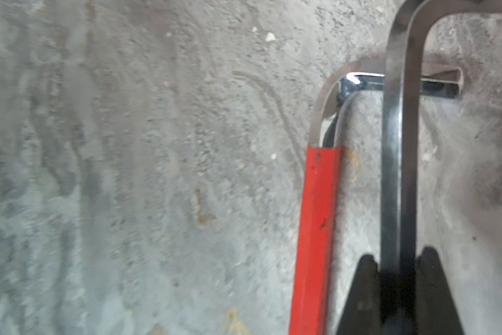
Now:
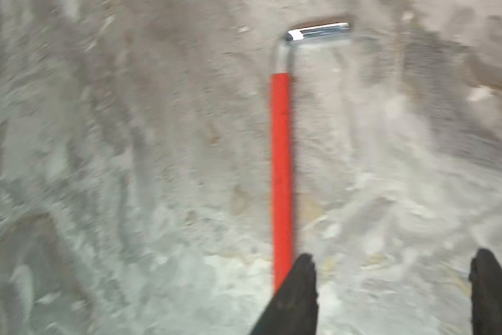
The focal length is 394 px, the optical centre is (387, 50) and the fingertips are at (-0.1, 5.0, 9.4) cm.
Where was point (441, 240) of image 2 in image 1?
out of view
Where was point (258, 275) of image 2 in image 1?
out of view
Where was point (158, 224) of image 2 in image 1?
[109, 327]
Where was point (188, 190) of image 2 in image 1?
[156, 288]
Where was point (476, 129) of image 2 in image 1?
out of view
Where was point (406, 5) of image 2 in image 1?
out of view
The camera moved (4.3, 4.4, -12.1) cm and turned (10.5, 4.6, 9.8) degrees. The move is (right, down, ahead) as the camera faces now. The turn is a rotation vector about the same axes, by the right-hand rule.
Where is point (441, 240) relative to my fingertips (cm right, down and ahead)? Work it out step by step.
Same point in image 1: out of view, so can't triangulate
Depth by eye ~ 21.4 cm
Right of the camera ~ 3.0 cm
Down from the camera ~ 9.7 cm
From the fingertips = (right, down, depth) - fingertips = (3.0, 9.7, 21.4) - (-0.1, 5.0, 9.4) = (3.1, 4.7, 12.0) cm
If I closed now, would that point be between the fingertips? no
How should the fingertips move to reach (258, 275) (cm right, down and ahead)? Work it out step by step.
Same point in image 1: out of view, so can't triangulate
Depth by eye ~ 22.7 cm
Right of the camera ~ -7.4 cm
Down from the camera ~ 12.2 cm
From the fingertips = (right, down, depth) - fingertips = (-7.4, 12.2, 22.7) - (-0.1, 5.0, 9.4) = (-7.3, 7.2, 13.3) cm
If I closed now, would that point be between the fingertips? no
